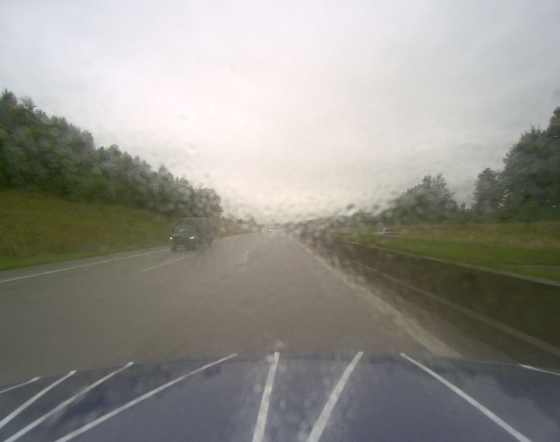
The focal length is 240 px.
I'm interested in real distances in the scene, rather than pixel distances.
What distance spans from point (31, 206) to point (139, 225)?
11.2m

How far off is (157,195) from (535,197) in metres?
69.6

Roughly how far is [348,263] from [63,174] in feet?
116

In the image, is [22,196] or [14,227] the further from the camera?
[22,196]

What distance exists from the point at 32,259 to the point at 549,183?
6745 cm

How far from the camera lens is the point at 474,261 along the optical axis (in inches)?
216

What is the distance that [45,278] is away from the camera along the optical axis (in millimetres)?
8966

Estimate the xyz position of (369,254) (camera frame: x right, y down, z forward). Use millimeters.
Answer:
(2688, 1015, 7365)

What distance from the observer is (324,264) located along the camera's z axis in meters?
10.6

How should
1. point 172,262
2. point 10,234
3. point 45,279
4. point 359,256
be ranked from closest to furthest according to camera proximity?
point 359,256, point 45,279, point 172,262, point 10,234

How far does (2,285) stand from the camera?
7.89 metres

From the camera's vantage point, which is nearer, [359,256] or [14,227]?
[359,256]

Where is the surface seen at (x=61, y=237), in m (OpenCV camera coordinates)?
(-16.72, 1.31, 18.43)

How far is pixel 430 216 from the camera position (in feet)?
209

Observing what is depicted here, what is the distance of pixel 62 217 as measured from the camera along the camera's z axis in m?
22.5

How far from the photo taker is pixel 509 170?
149 ft

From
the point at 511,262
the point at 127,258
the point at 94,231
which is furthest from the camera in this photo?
the point at 94,231

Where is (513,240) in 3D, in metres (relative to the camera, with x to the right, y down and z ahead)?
(25.06, 2.15, 26.50)

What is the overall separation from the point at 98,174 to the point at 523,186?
2821 inches

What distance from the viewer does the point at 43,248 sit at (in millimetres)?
16272

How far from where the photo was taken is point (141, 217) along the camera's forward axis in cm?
3890

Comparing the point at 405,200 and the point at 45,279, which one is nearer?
the point at 45,279

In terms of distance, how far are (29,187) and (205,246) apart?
19935mm
